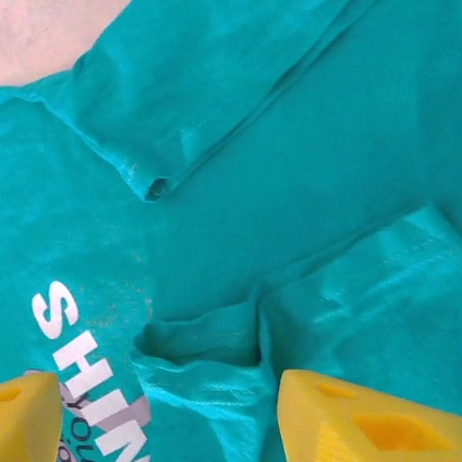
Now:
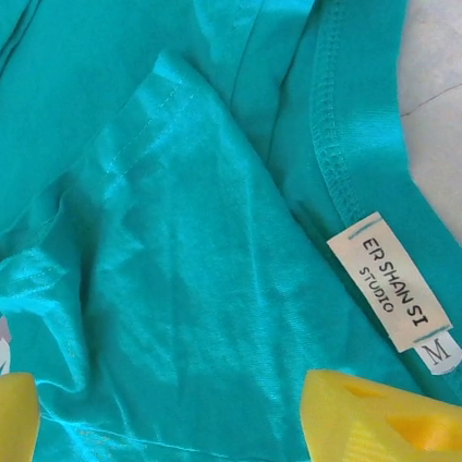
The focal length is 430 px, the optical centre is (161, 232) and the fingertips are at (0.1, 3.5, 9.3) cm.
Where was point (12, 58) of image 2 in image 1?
[215, 157]
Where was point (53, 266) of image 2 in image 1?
[263, 386]
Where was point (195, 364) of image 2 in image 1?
out of view
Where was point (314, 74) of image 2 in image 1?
out of view
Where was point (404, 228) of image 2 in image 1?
out of view
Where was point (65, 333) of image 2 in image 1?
[247, 448]
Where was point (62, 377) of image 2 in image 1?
out of view
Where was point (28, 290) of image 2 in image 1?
[222, 401]
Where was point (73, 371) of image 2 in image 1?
out of view
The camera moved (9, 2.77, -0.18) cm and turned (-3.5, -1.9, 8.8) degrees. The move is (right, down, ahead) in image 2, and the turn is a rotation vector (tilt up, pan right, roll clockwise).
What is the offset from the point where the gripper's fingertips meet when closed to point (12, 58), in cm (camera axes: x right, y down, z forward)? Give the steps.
Match in image 1: (215, 157)
Lens distortion: small
Without the rotation = (215, 157) rotated by (3.5, 1.9, -8.8) degrees = (216, 121)
Parallax in x = 216 - 12 = 204 px
Pixels from centre = 216 - 161 = 55 px
Depth = (focal length · move right - pixels from centre · move ahead) / parallax = (430 · 9 - 55 · (-0.18)) / 204 = (3870 - (-9.9)) / 204 = 3879.9 / 204 = 19.0 cm
Right of the camera ≈ -6.7 cm
Down from the camera ≈ -7.8 cm
Offset = (right, down, depth) - fingertips = (-6.7, -7.8, 19.0) - (0.1, 3.5, 9.3) = (-6.8, -11.3, 9.7) cm
Is that point where the fingertips would close? no
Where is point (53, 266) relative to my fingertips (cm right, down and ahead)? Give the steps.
Match in image 1: (263, 386)
Lens distortion: small
Without the rotation = (263, 386) rotated by (3.5, 1.9, -8.8) degrees = (296, 340)
Parallax in x = 296 - 53 = 243 px
Pixels from centre = 296 - 161 = 135 px
Depth = (focal length · move right - pixels from centre · move ahead) / parallax = (430 · 9 - 135 · (-0.18)) / 243 = (3870 - (-24.3)) / 243 = 3894.3 / 243 = 16.0 cm
Right of the camera = (x - centre x) · depth / focal length = (53 - 161) · 16.0 / 430 = -4.0 cm
Down from the camera = (y - centre y) · depth / focal length = (266 - 232) · 16.0 / 430 = 1.3 cm
Offset = (right, down, depth) - fingertips = (-4.0, 1.3, 16.0) - (0.1, 3.5, 9.3) = (-4.1, -2.2, 6.7) cm
Is that point where the fingertips would close? no
